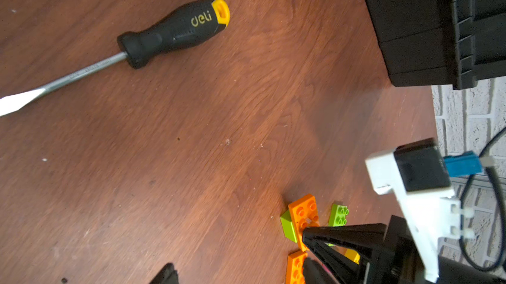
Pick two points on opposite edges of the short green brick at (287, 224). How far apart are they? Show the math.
Real size ≈ 3.7 cm
Edges: (284, 212), (291, 240)
Size in pixels = √((291 − 284)² + (240 − 212)²) = 29 px
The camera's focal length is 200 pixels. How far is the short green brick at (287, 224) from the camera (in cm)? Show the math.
Depth = focal length × real size / size in pixels = 200 × 3.7 / 29 = 25.5 cm
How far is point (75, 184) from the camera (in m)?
0.14
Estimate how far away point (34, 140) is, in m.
0.13
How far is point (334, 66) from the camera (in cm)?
29.5
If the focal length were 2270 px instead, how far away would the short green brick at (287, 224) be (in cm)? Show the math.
Depth = focal length × real size / size in pixels = 2270 × 3.7 / 29 = 289.6 cm
